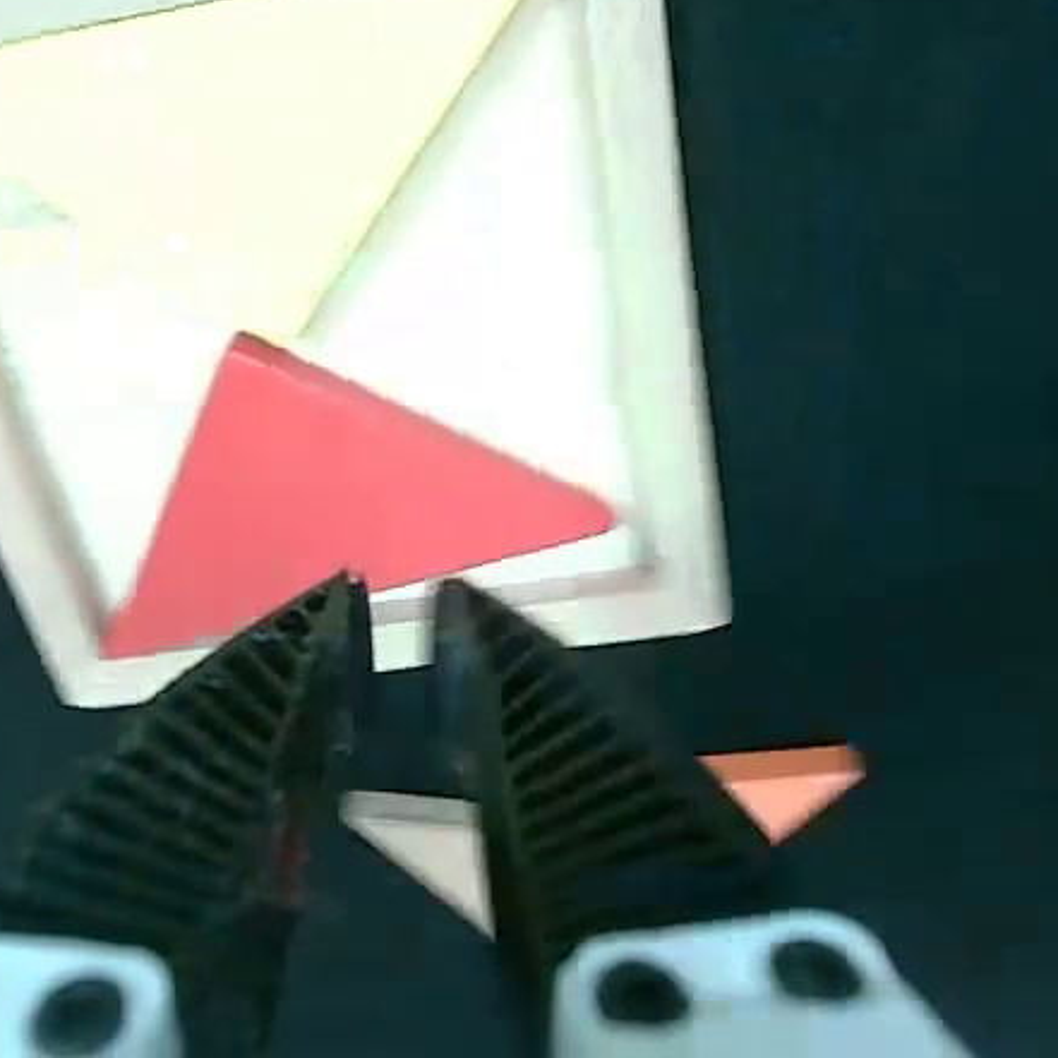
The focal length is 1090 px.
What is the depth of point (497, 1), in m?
0.149
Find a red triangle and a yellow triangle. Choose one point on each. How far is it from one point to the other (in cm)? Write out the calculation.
Red triangle: pixel (310, 476), depth ~ 18.2 cm
Yellow triangle: pixel (241, 133), depth ~ 15.8 cm
Gap across the image ~ 5.0 cm
Depth gap = 18.2 - 15.8 = 2.4 cm
Total distance = sqrt(gap across the image**2 + depth gap**2) = sqrt(5.0**2 + 2.4**2) = 5.5 cm
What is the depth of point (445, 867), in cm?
21.4
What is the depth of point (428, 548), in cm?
18.8
